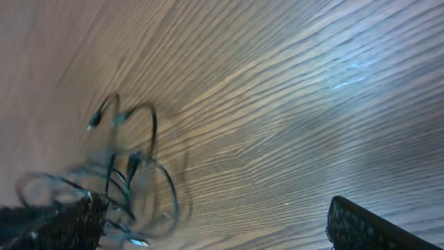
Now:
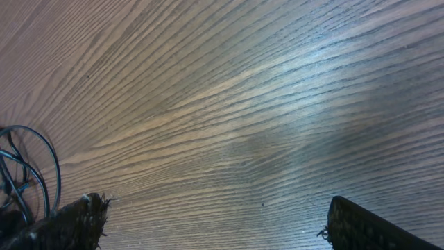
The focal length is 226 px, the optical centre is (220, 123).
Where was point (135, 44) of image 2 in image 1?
[148, 64]
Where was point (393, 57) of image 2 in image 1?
[336, 52]
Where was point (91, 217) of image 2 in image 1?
on the gripper
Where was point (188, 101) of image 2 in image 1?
[189, 104]
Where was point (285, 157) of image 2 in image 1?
[265, 143]
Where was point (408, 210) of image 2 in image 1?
[364, 178]
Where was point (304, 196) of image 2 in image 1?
[283, 174]
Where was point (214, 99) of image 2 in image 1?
[207, 101]
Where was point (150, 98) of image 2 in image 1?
[163, 106]
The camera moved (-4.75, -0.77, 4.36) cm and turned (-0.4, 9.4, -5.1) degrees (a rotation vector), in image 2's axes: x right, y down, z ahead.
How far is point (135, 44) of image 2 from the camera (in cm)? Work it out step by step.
Same point in image 1: (148, 64)
Lens distortion: small
Without the rotation = (148, 64) rotated by (0.4, -9.4, 5.1) degrees = (111, 50)
Parallax in x = 111 − 135 = -24 px
Pixels from centre = 111 − 220 = -109 px
Depth = (focal length × move right − pixels from centre × move ahead) ÷ parallax = (226 × (-4.75) − (-109) × 4.36) ÷ (-24) = (-1073.5 − (-475.24)) ÷ (-24) = -598.26 ÷ (-24) = 24.9 cm
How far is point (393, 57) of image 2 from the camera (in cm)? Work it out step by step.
Same point in image 1: (336, 52)
Lens distortion: small
Without the rotation = (336, 52) rotated by (0.4, -9.4, 5.1) degrees = (298, 63)
Parallax in x = 298 − 393 = -95 px
Pixels from centre = 298 − 220 = 78 px
Depth = (focal length × move right − pixels from centre × move ahead) ÷ parallax = (226 × (-4.75) − 78 × 4.36) ÷ (-95) = (-1073.5 − 340.08) ÷ (-95) = -1413.58 ÷ (-95) = 14.9 cm
